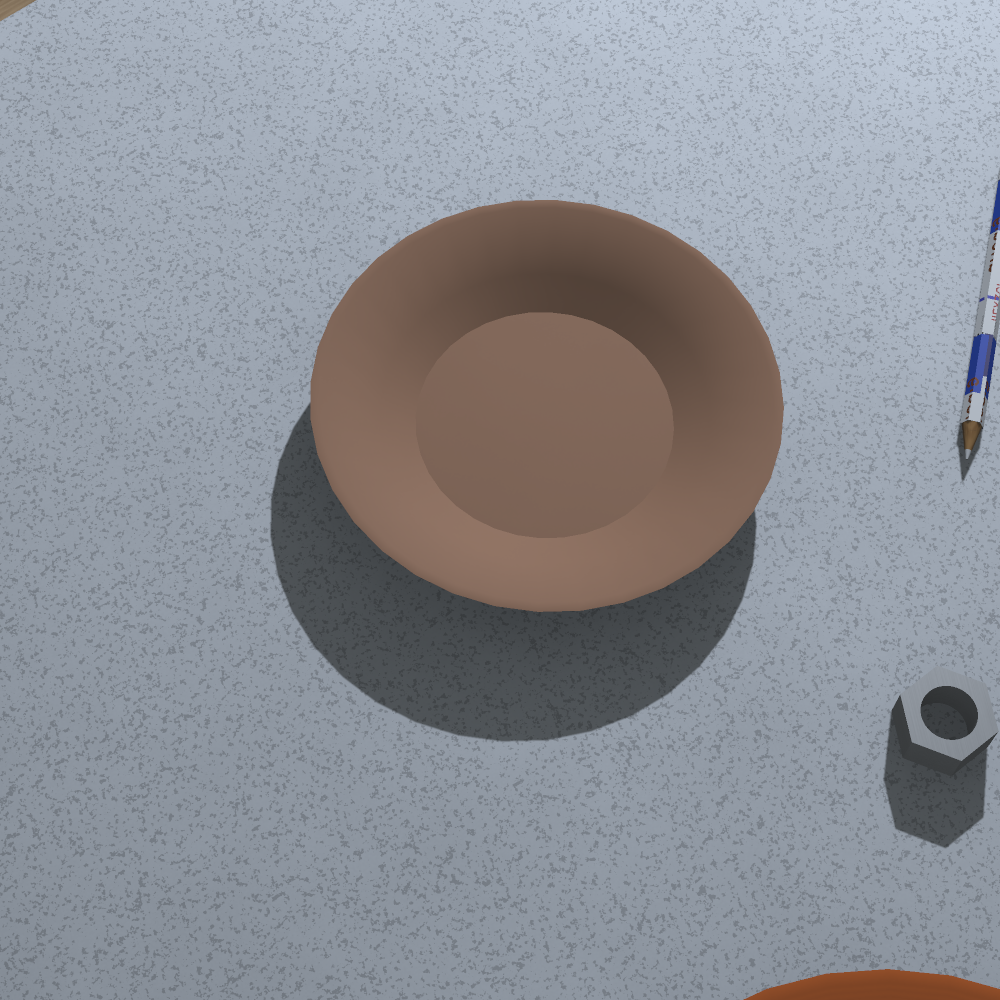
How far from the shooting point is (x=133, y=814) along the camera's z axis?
584 mm

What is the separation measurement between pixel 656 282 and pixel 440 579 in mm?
128

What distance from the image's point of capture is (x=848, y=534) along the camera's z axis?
63.0 centimetres

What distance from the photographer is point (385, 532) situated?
0.604 metres

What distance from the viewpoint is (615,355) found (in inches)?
25.68

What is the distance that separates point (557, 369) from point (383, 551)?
0.092 m

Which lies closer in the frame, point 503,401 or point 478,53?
point 503,401

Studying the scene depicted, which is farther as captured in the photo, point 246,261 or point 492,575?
point 246,261

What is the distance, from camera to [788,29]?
71.9 cm

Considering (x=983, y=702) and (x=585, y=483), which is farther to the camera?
(x=585, y=483)

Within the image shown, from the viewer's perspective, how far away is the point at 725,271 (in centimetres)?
67.3

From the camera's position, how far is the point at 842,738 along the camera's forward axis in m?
0.599

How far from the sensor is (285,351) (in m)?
0.655

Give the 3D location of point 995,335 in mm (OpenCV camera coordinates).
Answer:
(160, -53, 658)

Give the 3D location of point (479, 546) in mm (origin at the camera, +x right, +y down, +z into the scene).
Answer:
(-6, 14, 614)

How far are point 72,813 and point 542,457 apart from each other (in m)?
0.178

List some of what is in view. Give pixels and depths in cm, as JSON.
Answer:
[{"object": "plate", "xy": [546, 405], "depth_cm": 64.3}]

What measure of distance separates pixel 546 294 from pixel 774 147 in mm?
102
